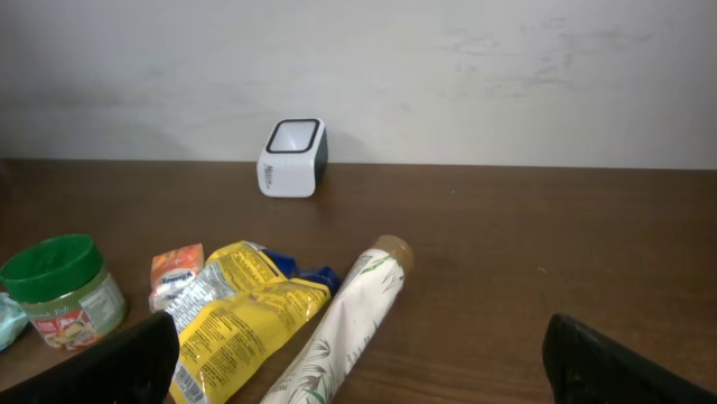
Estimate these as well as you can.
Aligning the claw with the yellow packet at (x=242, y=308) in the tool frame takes 9.8 cm left and 14.3 cm down.
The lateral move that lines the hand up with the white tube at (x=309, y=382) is 2.8 cm left.
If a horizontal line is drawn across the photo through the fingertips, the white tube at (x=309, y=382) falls below it.
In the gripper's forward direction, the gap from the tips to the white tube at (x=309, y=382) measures 8.2 cm.
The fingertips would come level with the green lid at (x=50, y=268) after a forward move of 17.3 cm.
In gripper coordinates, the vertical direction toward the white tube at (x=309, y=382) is down.
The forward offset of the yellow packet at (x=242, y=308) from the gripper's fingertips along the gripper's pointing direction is 17.4 cm.
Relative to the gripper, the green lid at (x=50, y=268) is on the left.
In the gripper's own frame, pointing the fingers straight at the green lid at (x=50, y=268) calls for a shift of 25.2 cm left and 10.3 cm down.
